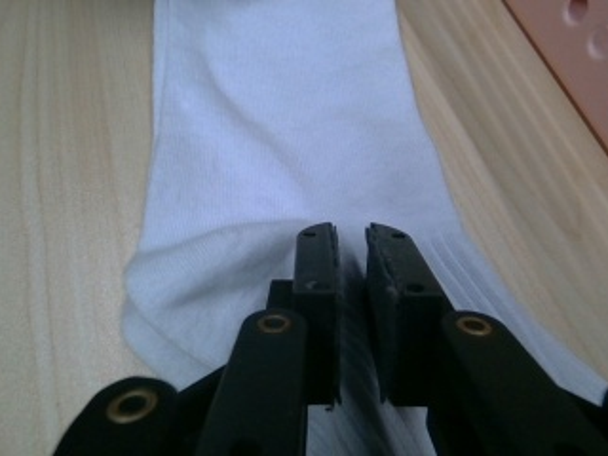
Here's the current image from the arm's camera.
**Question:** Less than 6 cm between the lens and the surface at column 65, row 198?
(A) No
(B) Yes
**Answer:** (A)

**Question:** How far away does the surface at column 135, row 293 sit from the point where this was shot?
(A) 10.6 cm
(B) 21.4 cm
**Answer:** (A)

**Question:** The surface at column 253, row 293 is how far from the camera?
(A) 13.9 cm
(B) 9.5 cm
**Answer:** (B)

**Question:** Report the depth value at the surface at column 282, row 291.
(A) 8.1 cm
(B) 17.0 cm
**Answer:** (A)

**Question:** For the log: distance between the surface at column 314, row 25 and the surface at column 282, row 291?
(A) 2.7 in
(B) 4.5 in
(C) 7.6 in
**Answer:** (B)

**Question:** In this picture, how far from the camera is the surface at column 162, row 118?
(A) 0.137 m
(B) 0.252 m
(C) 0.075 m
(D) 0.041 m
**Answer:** (A)

